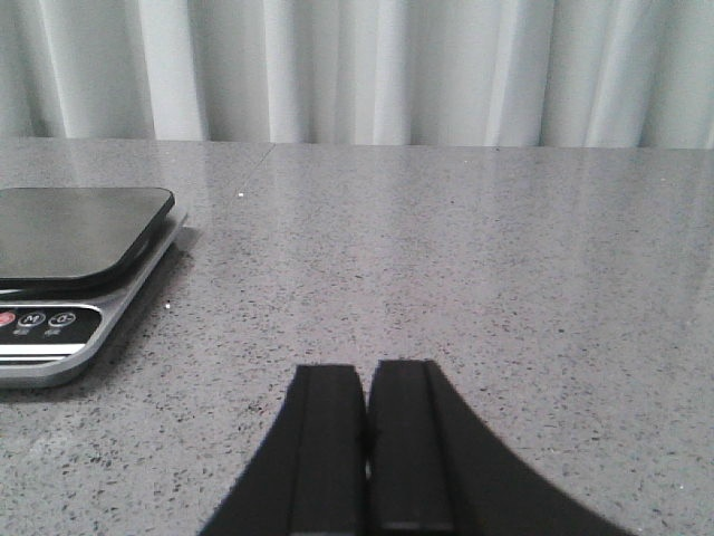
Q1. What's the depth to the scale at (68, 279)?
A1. 300 millimetres

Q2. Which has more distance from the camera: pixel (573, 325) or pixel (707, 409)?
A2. pixel (573, 325)

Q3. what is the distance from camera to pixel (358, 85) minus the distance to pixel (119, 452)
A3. 462 millimetres

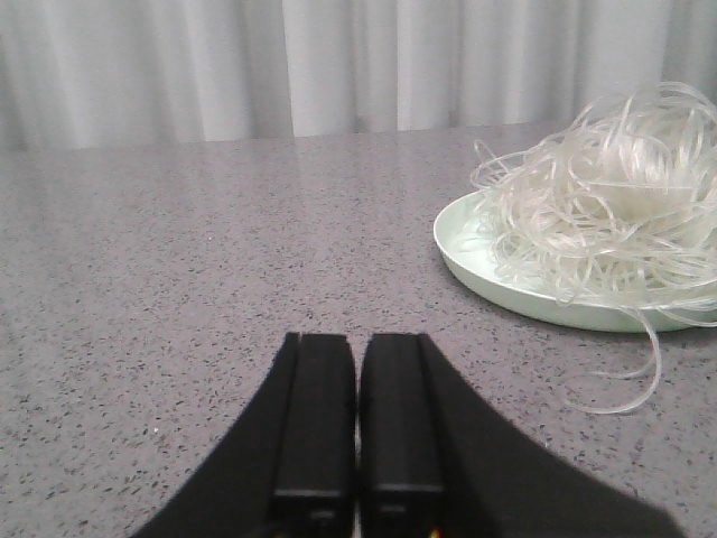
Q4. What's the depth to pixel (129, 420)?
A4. 234 millimetres

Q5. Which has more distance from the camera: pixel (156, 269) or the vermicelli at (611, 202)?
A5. pixel (156, 269)

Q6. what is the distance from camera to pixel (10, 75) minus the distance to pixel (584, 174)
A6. 412 millimetres

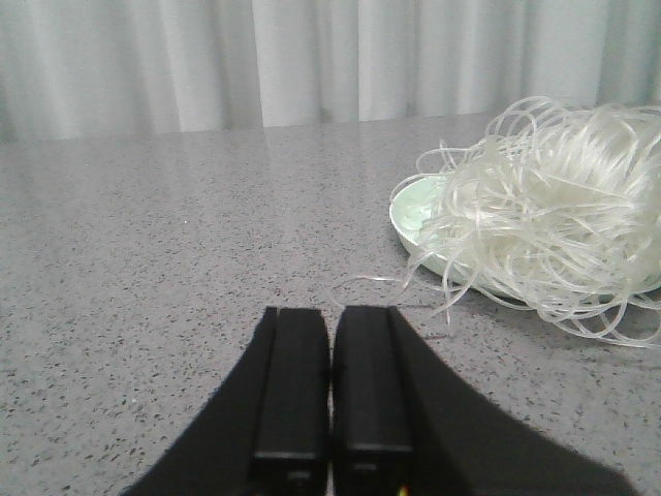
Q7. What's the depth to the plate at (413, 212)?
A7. 371 millimetres

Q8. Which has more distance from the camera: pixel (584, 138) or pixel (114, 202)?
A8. pixel (114, 202)

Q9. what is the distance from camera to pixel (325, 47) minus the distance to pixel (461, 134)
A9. 100 millimetres

